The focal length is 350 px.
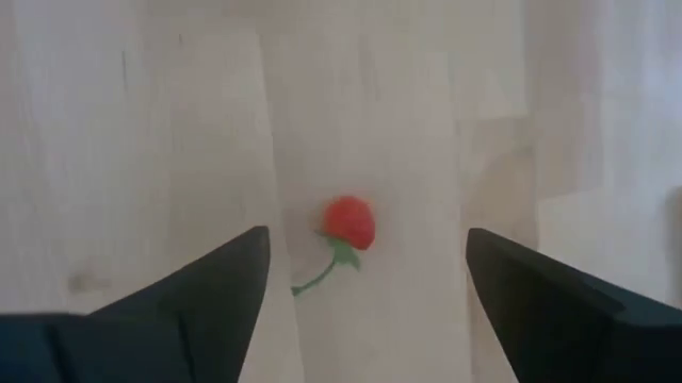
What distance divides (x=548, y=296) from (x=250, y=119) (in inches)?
5.24

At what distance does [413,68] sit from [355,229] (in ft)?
0.281

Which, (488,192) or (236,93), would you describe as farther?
(488,192)

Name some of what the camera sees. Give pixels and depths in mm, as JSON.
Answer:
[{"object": "green stem", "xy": [344, 253], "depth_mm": 173}]

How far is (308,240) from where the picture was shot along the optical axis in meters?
0.168

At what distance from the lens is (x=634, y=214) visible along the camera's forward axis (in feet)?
0.694

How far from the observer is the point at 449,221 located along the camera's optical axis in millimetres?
185

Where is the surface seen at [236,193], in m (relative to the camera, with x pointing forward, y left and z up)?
(0.159, 0.048, -0.001)

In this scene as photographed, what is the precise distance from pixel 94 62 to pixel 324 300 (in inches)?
5.76

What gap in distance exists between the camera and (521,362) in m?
0.080

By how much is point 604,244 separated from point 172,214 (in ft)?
0.794

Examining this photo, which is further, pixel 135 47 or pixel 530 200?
pixel 530 200

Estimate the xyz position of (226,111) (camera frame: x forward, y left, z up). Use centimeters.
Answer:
(15.6, 5.1, 3.6)

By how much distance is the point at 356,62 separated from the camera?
0.167 m

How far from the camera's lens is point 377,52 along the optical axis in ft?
0.556

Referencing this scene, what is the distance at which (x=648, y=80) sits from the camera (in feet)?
0.675

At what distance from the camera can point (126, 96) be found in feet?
0.482

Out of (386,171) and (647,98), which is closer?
(386,171)
